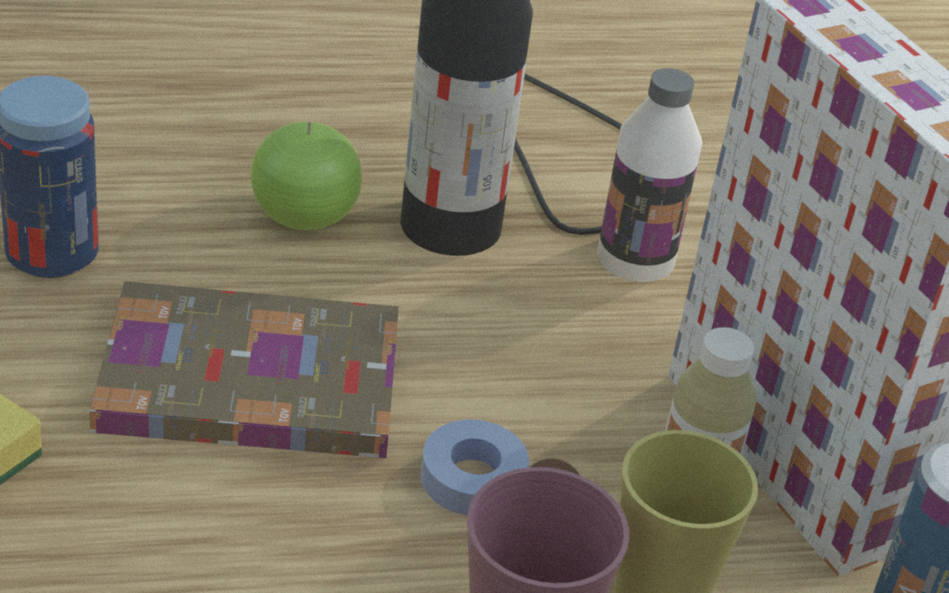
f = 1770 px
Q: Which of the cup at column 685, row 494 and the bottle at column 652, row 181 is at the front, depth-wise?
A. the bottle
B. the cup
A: B
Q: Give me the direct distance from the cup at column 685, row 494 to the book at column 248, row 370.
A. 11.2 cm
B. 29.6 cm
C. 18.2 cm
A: B
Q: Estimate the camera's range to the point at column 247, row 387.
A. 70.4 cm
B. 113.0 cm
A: B
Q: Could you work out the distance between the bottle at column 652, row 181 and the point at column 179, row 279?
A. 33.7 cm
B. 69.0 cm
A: A
